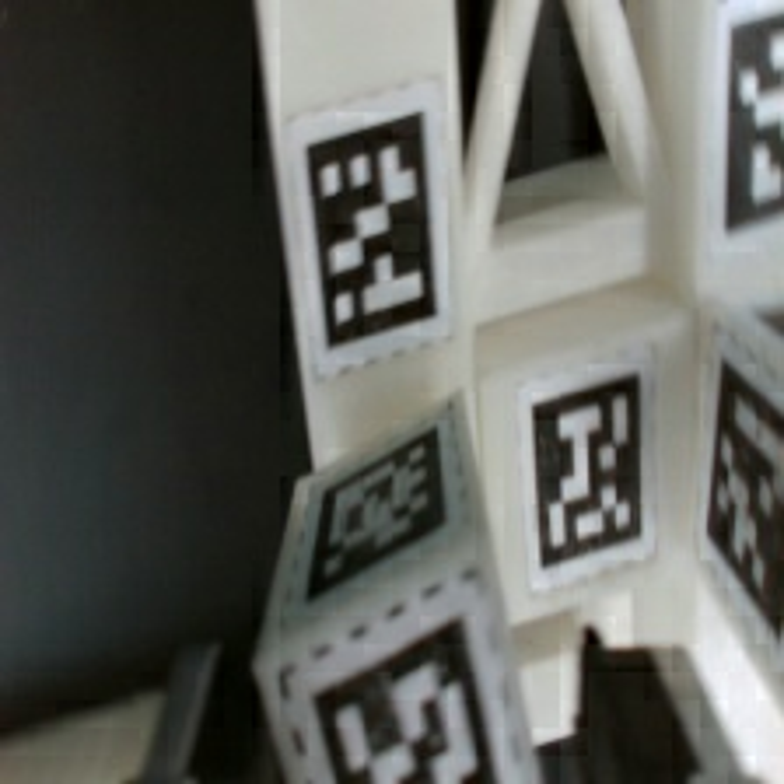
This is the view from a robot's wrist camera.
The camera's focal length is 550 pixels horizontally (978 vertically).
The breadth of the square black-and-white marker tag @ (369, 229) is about 2.6 cm.
